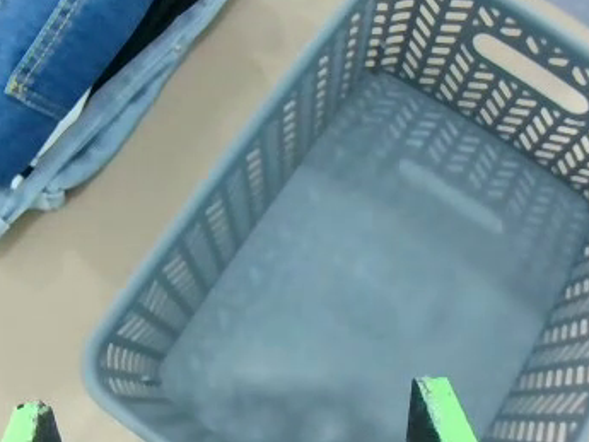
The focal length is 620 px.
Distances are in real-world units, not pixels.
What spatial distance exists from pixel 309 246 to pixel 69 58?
19.3 cm

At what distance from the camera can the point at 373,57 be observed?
42.8 centimetres

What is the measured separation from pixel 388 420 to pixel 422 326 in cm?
6.5

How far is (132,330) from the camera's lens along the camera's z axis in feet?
0.958

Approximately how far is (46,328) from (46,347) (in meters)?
0.013

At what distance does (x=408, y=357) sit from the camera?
0.388 meters

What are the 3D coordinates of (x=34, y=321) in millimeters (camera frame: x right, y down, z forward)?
(-174, 67, 387)

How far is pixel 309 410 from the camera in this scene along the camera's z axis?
37.5cm

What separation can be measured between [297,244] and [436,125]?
0.135 metres

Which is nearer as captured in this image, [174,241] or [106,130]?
[174,241]

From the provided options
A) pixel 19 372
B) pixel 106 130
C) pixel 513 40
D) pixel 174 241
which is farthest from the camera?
pixel 106 130

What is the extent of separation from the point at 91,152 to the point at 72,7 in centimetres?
11.1

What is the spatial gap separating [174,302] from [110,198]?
117mm

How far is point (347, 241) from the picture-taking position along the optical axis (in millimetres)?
409

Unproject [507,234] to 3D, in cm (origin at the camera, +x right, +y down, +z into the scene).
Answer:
(14.9, 0.9, 41.6)

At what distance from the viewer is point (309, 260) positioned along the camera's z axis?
1.326ft

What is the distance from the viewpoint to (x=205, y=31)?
0.459 meters

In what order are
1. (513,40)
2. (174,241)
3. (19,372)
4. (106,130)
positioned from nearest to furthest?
(174,241) < (513,40) < (19,372) < (106,130)

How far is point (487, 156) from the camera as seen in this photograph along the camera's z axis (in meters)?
0.433

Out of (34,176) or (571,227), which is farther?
(571,227)

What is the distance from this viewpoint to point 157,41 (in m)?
0.418

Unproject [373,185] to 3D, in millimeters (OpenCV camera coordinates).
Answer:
(54, -25, 422)

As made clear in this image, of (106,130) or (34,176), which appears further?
(106,130)
